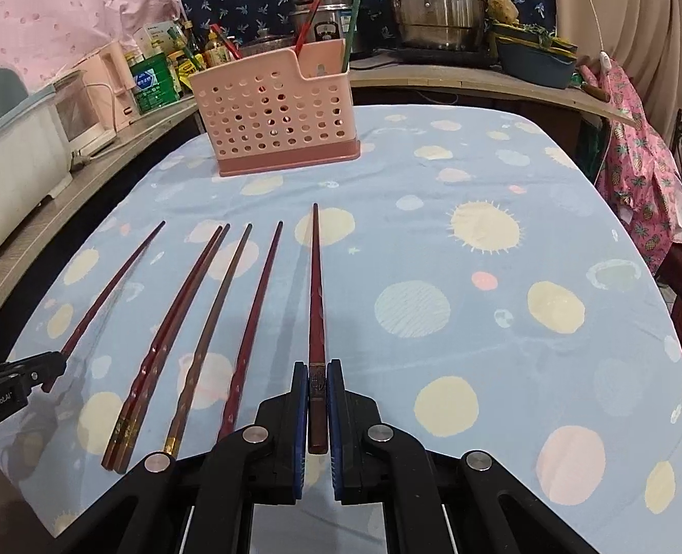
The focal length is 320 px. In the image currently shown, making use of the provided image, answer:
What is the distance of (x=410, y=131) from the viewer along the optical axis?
1.331 feet

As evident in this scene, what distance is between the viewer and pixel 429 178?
0.307 m

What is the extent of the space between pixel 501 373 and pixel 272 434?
0.468 ft

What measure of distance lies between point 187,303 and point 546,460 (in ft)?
0.872

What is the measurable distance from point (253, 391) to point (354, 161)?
0.902 feet

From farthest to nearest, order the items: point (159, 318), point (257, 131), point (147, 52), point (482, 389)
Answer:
point (147, 52)
point (257, 131)
point (159, 318)
point (482, 389)

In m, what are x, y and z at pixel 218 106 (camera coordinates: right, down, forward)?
(-0.140, -0.203, 0.317)

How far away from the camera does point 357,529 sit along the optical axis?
0.375 feet

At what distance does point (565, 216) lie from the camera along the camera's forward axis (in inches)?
9.71

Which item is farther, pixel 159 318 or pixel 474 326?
pixel 159 318

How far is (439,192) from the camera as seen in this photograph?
28.8 cm

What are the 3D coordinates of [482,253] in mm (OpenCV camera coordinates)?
(108, -19, 226)

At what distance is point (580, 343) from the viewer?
6.30 inches

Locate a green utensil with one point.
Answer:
(355, 13)

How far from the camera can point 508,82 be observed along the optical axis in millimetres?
552

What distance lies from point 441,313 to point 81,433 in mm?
273

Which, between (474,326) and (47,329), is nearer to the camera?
(474,326)

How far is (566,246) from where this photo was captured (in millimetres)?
219
